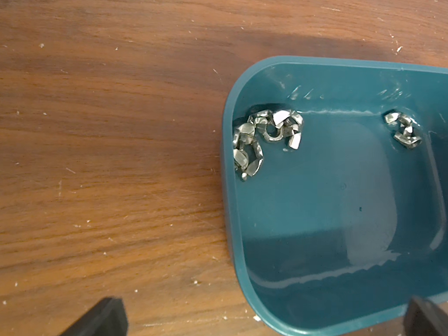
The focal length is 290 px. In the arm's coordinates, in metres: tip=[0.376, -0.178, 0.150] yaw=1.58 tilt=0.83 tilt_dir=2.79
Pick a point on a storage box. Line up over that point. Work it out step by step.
Storage box: at (341, 64)
Going straight down, the gripper lands at: (196, 265)
Gap right in the image ≈ 0.085 m
Gap up in the image ≈ 0.130 m
Image right, in the arm's axes = (cos(yaw), sin(yaw)) = (cos(1.58), sin(1.58)) = (-0.009, 1.000)
Image up, in the arm's axes = (-sin(yaw), cos(yaw)) = (-1.000, -0.009)
Move = gap right × image right + gap up × image up = 0.085 × (-0.009, 1.000) + 0.130 × (-1.000, -0.009) = (-0.131, 0.084) m
New position = tip + move = (0.376, -0.178) + (-0.131, 0.084) = (0.245, -0.094) m
Distance to move = √((-0.131)² + 0.084²) = 0.156 m
Lined up to begin with (within 0.02 m)? 0.156 ≥ 0.02, so no
